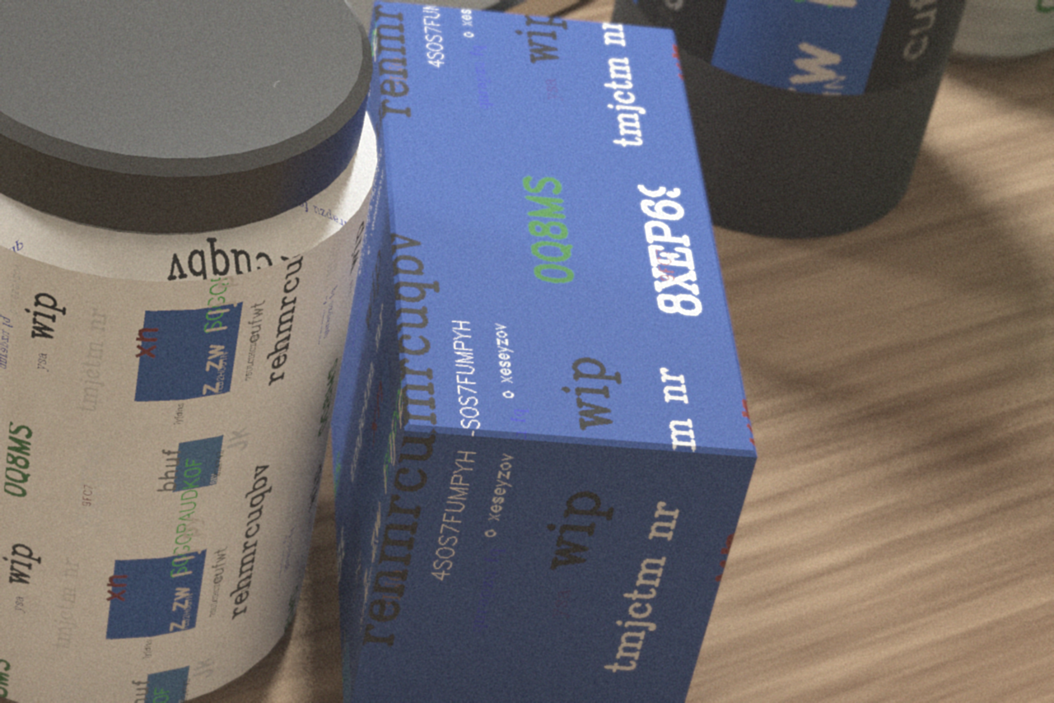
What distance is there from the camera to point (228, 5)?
0.503 m

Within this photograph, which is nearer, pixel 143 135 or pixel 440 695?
pixel 143 135

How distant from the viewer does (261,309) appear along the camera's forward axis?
0.491 m

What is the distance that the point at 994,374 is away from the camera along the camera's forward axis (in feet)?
2.184

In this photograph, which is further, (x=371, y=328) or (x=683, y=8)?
(x=683, y=8)

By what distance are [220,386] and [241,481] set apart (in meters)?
0.024

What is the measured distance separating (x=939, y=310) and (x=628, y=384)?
172 mm

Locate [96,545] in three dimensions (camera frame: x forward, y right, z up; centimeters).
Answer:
(51.4, -7.1, -3.2)

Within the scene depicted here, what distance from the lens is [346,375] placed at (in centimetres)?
59.6

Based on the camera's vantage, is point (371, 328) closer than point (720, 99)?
Yes

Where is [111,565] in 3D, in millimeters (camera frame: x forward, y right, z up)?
(517, -69, -36)

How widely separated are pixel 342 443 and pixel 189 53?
0.122 meters

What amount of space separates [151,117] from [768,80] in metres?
0.217

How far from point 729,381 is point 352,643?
8.4 cm

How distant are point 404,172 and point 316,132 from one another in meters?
0.077

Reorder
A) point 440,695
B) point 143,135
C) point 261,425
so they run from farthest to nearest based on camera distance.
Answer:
point 440,695 → point 261,425 → point 143,135

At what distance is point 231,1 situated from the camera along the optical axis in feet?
1.654

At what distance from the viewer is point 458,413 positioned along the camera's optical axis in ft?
1.677

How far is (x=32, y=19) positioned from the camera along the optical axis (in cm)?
49.1

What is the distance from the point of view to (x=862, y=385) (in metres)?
0.655

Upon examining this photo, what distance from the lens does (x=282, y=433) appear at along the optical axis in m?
0.517

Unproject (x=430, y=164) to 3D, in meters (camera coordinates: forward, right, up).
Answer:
(0.562, -0.018, 0.034)

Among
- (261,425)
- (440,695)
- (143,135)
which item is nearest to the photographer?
(143,135)
